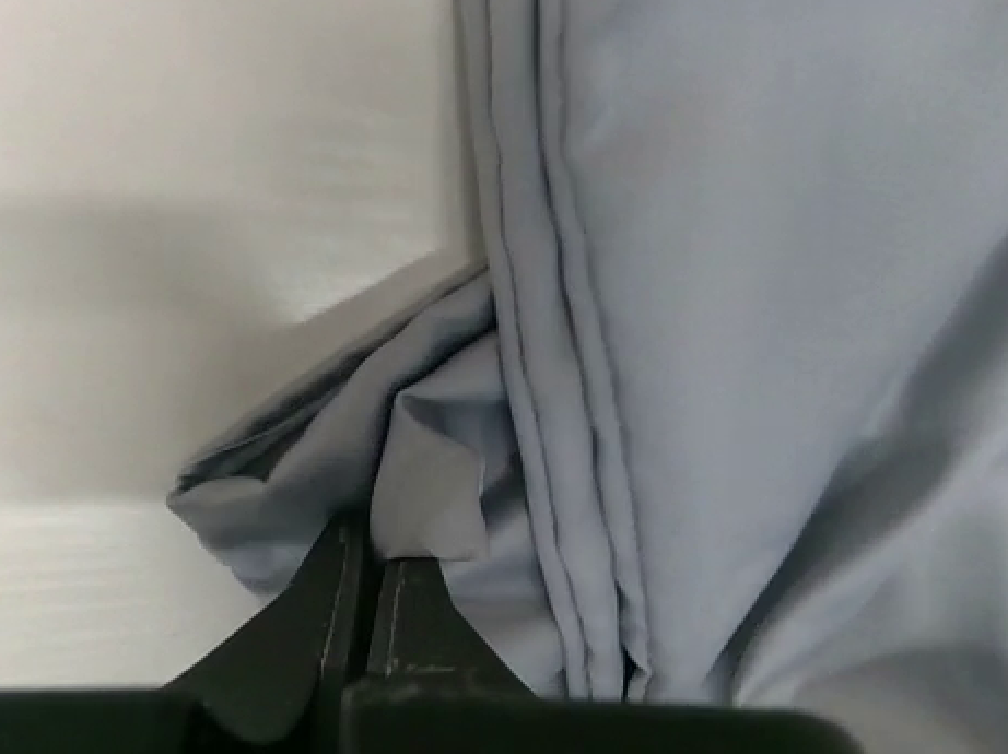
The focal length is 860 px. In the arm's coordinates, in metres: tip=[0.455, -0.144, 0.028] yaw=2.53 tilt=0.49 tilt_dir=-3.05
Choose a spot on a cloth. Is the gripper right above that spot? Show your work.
Cloth: pixel (766, 442)
Where the gripper would land: (353, 511)
Gap right in the image: about 0.091 m
Gap up in the image: about -0.002 m
Image right, in the arm's axes = (cos(yaw), sin(yaw)) = (cos(2.53), sin(2.53)) = (-0.819, 0.574)
Image up, in the arm's axes = (-sin(yaw), cos(yaw)) = (-0.574, -0.819)
Move = gap right * image right + gap up * image up = 0.091 * (-0.819, 0.574) + (-0.002) * (-0.574, -0.819) = (-0.073, 0.054) m
New position = tip + move = (0.455, -0.144) + (-0.073, 0.054) = (0.382, -0.090) m
Length of the move = sqrt((-0.073)^2 + 0.054^2) = 0.091 m
Lined up (within 0.02 m)? 0.091 >= 0.02, so no
